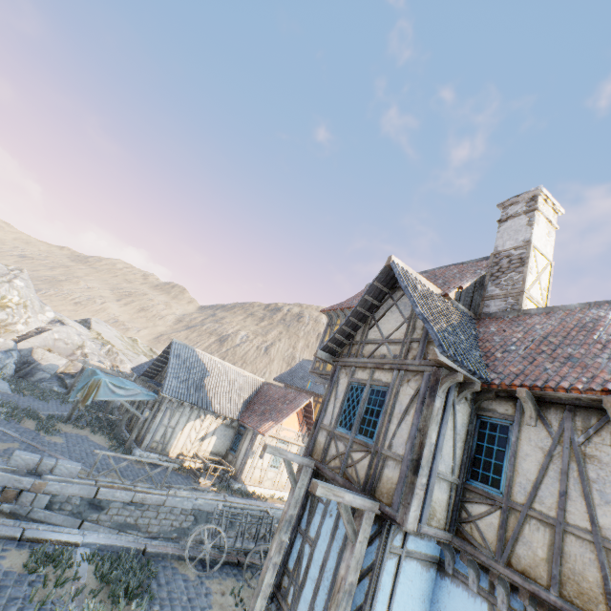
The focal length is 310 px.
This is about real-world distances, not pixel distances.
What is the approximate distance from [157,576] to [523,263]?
1374 centimetres

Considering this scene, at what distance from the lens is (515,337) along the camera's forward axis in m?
7.57

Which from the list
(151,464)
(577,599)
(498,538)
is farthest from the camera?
(151,464)

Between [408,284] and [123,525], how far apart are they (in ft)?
46.1

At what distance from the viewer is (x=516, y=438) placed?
562cm

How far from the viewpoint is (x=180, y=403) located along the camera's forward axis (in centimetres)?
1767

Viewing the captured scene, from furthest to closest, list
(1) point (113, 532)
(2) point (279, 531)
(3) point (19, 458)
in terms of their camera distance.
(1) point (113, 532)
(3) point (19, 458)
(2) point (279, 531)

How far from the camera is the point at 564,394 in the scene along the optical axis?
505cm

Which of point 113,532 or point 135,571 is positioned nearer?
point 135,571

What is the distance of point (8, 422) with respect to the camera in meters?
14.0

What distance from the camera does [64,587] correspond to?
21.6 feet

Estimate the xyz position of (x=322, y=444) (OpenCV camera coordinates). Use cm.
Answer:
(46, 385, 847)

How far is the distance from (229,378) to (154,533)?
9618 millimetres

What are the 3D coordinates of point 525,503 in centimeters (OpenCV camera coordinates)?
(366, 329, 507)

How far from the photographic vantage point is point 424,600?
604 cm

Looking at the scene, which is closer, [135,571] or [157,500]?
[135,571]

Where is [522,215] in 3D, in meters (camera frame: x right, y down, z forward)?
(7.44, -3.09, 10.46)

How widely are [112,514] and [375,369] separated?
466 inches

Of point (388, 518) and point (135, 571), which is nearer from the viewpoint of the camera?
point (388, 518)

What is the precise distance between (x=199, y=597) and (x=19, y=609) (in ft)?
12.7

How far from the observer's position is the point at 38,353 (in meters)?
24.2

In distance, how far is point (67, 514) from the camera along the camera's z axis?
10.9 meters

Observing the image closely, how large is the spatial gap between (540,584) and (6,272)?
3578 centimetres
